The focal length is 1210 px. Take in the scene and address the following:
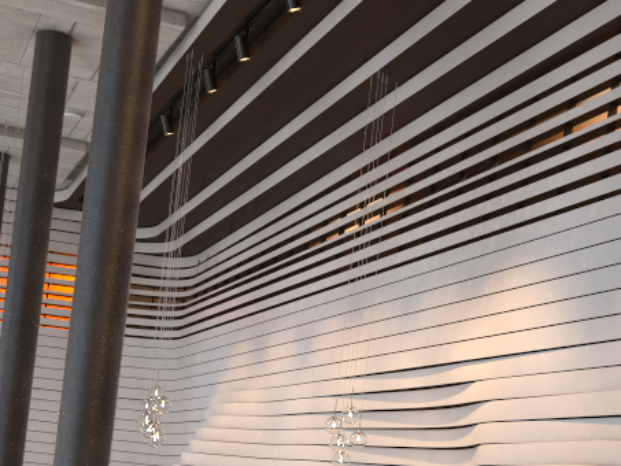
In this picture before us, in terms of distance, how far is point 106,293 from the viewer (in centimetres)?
810

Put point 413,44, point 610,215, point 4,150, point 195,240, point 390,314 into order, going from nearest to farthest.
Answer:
point 610,215 < point 413,44 < point 390,314 < point 4,150 < point 195,240

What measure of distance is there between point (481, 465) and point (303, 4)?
4.45 m

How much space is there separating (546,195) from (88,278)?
381cm

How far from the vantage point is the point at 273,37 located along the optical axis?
1224 cm

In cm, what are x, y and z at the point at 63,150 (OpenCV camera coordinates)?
(-345, -113, 1733)

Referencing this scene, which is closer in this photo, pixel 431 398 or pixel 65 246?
pixel 431 398

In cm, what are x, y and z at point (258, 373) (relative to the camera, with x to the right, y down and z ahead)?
(-68, 182, 1573)

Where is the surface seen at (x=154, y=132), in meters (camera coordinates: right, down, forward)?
(-2.05, -1.29, 16.27)

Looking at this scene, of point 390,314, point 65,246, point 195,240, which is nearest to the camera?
point 390,314

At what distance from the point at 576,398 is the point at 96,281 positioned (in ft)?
11.4

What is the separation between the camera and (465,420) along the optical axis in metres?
10.5

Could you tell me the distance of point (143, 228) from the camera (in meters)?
20.7

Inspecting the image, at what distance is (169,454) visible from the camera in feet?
63.5

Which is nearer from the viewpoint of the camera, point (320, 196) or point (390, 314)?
point (390, 314)

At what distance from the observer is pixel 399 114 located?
12339 mm

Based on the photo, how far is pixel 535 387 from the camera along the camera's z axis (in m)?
9.24

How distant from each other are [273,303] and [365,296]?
3067 millimetres

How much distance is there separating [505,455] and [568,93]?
2.86 m

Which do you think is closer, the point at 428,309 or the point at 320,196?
the point at 428,309

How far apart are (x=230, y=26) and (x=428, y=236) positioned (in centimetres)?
276

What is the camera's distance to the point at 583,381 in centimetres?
865

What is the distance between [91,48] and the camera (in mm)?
13251
